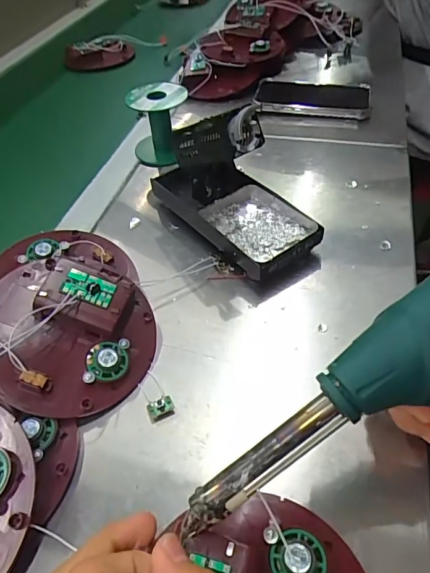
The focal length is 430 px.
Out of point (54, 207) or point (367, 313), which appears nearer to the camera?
point (367, 313)

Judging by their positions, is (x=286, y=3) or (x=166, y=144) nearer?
(x=166, y=144)

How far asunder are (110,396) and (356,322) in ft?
0.621

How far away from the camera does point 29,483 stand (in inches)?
9.38

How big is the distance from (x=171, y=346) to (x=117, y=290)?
0.058m

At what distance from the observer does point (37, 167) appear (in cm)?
108.8

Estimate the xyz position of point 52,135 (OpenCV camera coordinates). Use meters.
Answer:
(-0.384, -0.356, 1.023)

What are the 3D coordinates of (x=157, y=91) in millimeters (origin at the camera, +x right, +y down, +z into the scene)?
(-64, -217, 484)

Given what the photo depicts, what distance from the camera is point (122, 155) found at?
1.653ft

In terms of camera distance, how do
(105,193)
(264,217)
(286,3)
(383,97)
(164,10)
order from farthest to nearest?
1. (164,10)
2. (383,97)
3. (286,3)
4. (105,193)
5. (264,217)

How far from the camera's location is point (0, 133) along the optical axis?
993 mm

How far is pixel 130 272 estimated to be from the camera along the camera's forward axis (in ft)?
1.187

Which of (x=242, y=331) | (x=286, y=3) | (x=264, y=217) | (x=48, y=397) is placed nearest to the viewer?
(x=48, y=397)

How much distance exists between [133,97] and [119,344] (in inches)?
11.92

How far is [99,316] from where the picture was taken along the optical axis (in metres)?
0.307

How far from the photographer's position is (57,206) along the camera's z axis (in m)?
1.175

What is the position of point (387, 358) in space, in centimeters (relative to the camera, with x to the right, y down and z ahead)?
(7.6, 3.2, 19.1)

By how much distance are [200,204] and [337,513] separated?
292 mm

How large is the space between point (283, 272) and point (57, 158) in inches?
35.08

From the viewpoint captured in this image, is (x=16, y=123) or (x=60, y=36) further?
(x=16, y=123)

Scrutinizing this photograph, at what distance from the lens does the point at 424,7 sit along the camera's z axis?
66.6 centimetres

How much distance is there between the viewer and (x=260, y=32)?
0.634 meters

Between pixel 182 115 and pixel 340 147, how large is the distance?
0.740 feet
